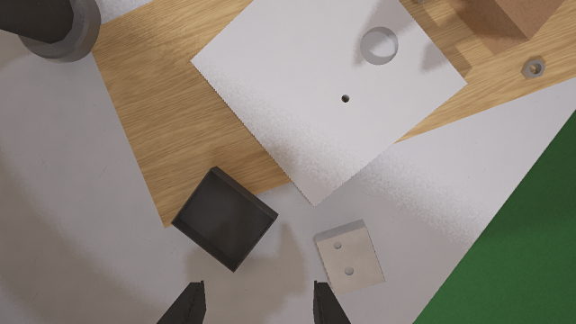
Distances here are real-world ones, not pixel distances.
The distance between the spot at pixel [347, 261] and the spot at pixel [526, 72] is 257 mm.
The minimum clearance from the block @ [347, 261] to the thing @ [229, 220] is 47 mm.
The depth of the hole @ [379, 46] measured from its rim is 15 mm.
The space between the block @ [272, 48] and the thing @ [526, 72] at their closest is 63 mm.
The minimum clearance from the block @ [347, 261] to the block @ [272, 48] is 36 mm.
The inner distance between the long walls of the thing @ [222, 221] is 74 mm.
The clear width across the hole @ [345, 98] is 8 mm.
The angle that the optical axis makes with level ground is 82°.
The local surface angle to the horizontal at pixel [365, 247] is 0°.
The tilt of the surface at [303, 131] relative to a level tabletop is 0°.
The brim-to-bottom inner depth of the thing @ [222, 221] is 19 mm.
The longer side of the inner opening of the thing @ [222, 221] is 85 mm.
